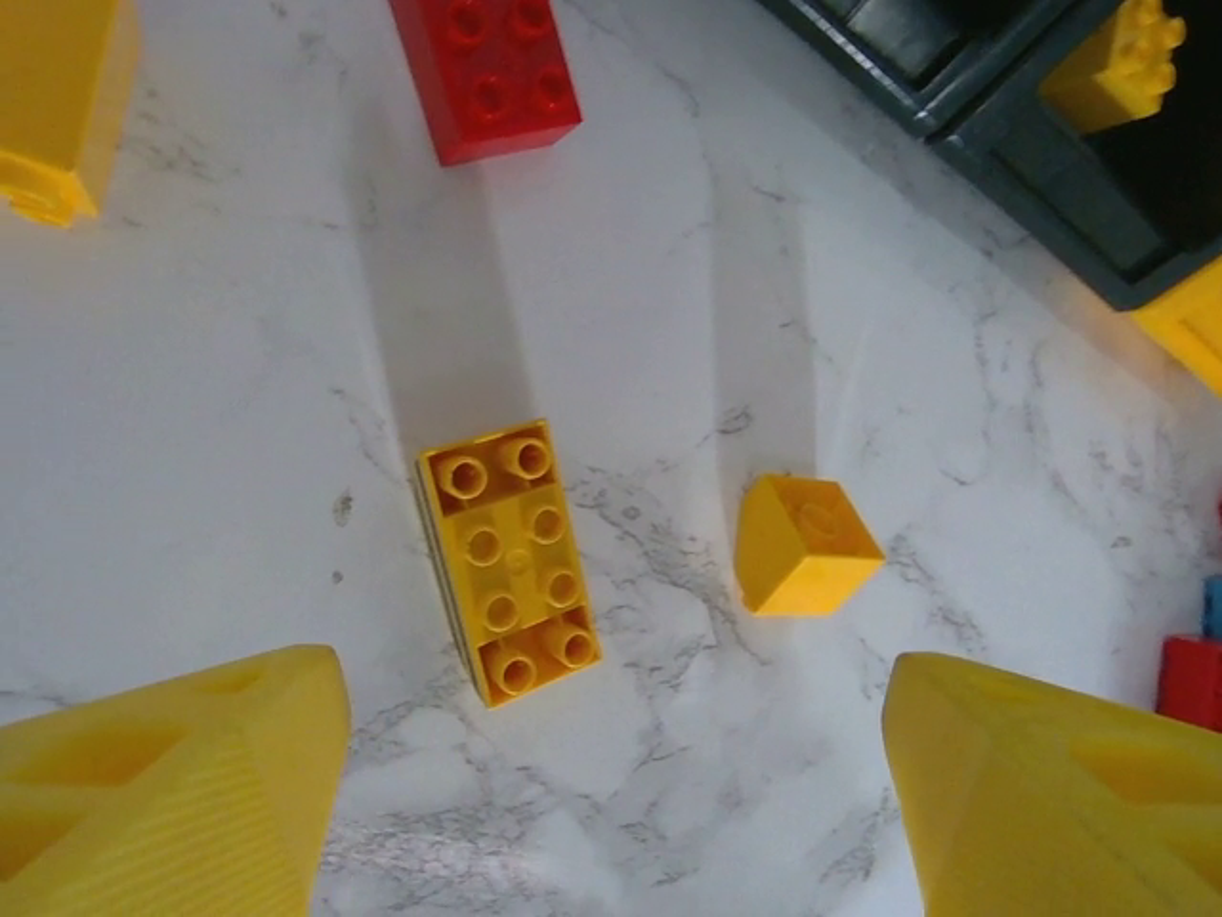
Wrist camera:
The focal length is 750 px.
Scanning the picture right to left like Arabic text, which would you reach first, the small yellow lego at column 806, row 543 or the long yellow lego at column 506, row 564?
the small yellow lego
Of right or left, which half of the picture lacks the small yellow lego at column 806, row 543?
left
If a gradient fades the image to black at its bottom edge, which of the red lego at column 484, row 73 or the small yellow lego at column 806, row 543 would be dimmed more?
the small yellow lego
